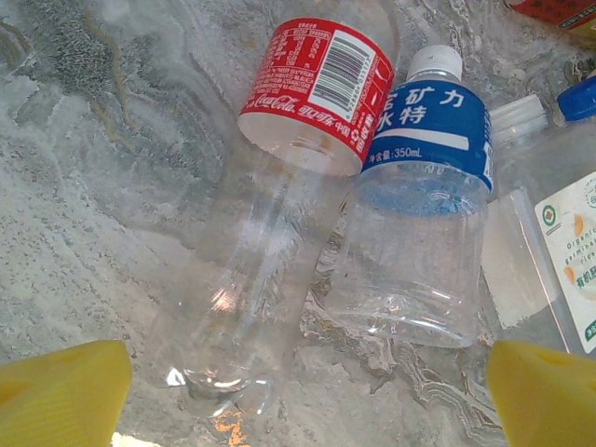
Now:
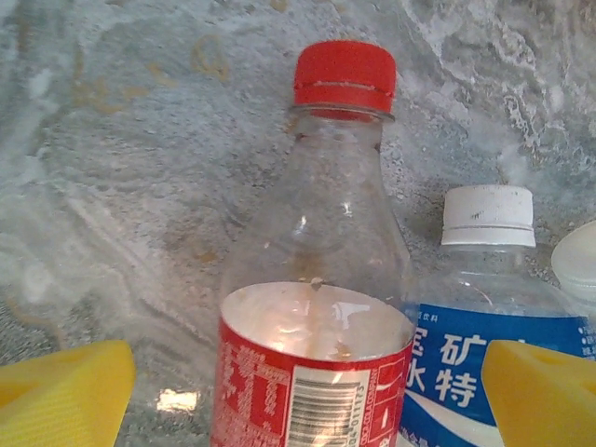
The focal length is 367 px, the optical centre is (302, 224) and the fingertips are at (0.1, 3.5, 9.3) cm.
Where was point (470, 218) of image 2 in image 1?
[428, 59]
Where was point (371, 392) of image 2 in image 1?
[372, 69]
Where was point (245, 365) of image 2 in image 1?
[300, 33]
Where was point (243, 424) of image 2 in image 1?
[288, 69]
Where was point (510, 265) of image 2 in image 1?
[448, 78]
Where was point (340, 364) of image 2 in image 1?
[361, 36]
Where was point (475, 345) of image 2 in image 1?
[428, 92]
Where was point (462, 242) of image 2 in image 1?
[421, 70]
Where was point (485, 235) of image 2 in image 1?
[435, 65]
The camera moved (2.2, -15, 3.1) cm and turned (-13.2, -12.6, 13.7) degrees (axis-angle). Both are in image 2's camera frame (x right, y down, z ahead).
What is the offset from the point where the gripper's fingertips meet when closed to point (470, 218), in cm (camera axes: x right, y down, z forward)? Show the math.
In image 1: (428, 59)
Lens distortion: small
Corrected for the turn = (428, 59) rotated by (13.2, 12.6, -13.7) degrees = (489, -128)
Disparity in y = -128 − 218 = -346 px
Pixels from centre = -128 − 224 = -352 px
Depth = (focal length × move down − pixels from centre × move ahead) ÷ disparity = (367 × (-15) − (-352) × 3.1) ÷ (-346) = (-5505 − (-1091.2)) ÷ (-346) = -4413.8 ÷ (-346) = 12.8 cm
Right of the camera = (x − centre x) × depth ÷ focal length = (470 − 302) × 12.8 ÷ 367 = 5.9 cm
Down from the camera = (y − centre y) × depth ÷ focal length = (218 − 224) × 12.8 ÷ 367 = -0.2 cm
From the fingertips = (right, down, depth) − fingertips = (5.9, -0.2, 12.8) − (0.1, 3.5, 9.3) = (5.8, -3.7, 3.5) cm
Would the fingertips close on that exact spot? no
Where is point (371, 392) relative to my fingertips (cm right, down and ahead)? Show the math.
In image 1: (372, 69)
Lens distortion: small
Corrected for the turn = (372, 69) rotated by (13.2, 12.6, -13.7) degrees = (418, -84)
Disparity in y = -84 − 392 = -476 px
Pixels from centre = -84 − 224 = -308 px
Depth = (focal length × move down − pixels from centre × move ahead) ÷ disparity = (367 × (-15) − (-308) × 3.1) ÷ (-476) = (-5505 − (-954.8)) ÷ (-476) = -4550.2 ÷ (-476) = 9.6 cm
Right of the camera = (x − centre x) × depth ÷ focal length = (371 − 302) × 9.6 ÷ 367 = 1.8 cm
Down from the camera = (y − centre y) × depth ÷ focal length = (392 − 224) × 9.6 ÷ 367 = 4.4 cm
From the fingertips = (right, down, depth) − fingertips = (1.8, 4.4, 9.6) − (0.1, 3.5, 9.3) = (1.7, 0.9, 0.3) cm
Would the fingertips close on that exact spot? yes
